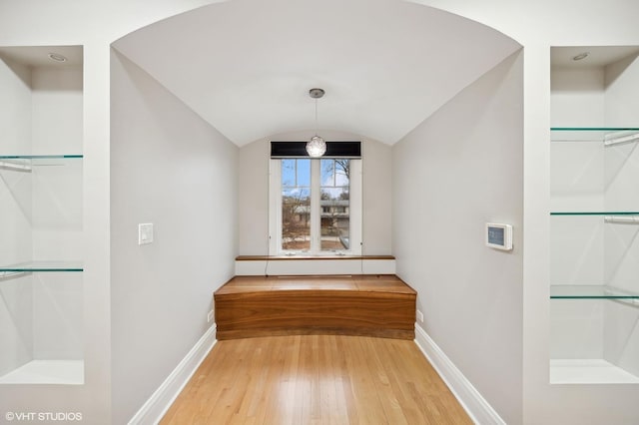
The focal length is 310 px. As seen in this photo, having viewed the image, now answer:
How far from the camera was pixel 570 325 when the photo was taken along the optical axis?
1.68 metres

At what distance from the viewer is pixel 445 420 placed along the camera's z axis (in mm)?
1899

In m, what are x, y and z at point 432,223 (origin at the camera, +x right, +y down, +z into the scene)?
(0.98, 0.10, 2.65)

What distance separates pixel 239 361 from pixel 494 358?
1.99 m

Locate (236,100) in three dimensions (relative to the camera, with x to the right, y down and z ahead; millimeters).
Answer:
(-698, -941, 2555)

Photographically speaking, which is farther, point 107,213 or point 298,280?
point 298,280

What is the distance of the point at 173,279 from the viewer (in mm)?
2170

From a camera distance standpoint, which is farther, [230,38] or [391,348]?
[391,348]

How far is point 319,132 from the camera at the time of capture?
3982 millimetres

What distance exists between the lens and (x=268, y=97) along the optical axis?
2615 mm

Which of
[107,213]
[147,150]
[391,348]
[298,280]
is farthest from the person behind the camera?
[298,280]

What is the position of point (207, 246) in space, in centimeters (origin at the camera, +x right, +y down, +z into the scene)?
(-104, 32, 283)

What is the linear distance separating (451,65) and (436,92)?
0.40 metres

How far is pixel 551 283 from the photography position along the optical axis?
1671mm

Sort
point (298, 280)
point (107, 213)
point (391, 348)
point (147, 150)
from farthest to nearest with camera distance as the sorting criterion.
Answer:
point (298, 280)
point (391, 348)
point (147, 150)
point (107, 213)

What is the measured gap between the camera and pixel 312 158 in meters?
4.07

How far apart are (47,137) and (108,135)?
0.50 meters

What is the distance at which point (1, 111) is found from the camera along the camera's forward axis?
157 centimetres

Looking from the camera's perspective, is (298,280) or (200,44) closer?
(200,44)

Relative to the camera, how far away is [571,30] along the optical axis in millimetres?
1520

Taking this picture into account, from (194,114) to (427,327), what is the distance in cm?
278

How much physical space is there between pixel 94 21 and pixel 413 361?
3.17 m

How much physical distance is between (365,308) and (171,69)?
2654 millimetres
